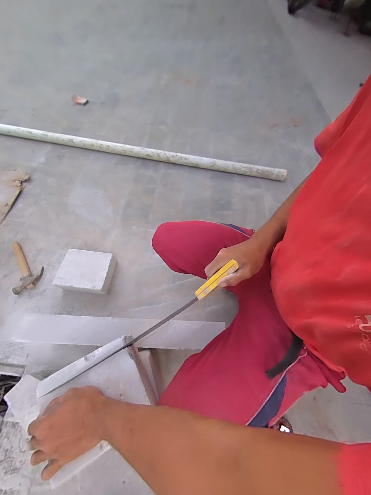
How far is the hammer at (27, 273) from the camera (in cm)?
78.3
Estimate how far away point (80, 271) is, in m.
0.712
